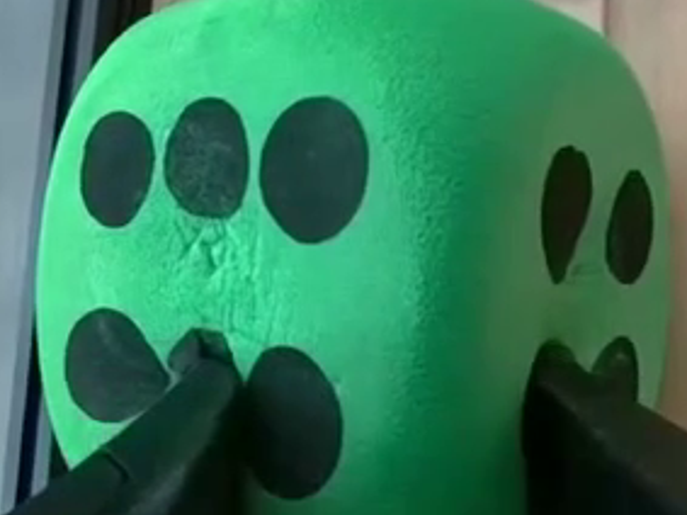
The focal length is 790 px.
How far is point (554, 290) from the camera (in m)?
0.095
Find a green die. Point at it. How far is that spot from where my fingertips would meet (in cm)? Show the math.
Where the fingertips would meet: at (381, 382), depth: about 11.0 cm
Green die: at (338, 273), depth: about 8.7 cm
Ahead = object depth - fingertip depth = 8.7 - 11.0 = -2.3 cm
Right of the fingertips: about -0.7 cm
Down from the fingertips: about -1.6 cm
Straight-line distance = sqrt(ahead^2 + right^2 + down^2) = sqrt((-2.3)^2 + (-0.7)^2 + (-1.6)^2) = 2.9 cm
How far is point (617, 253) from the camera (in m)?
0.105
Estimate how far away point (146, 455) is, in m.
0.073
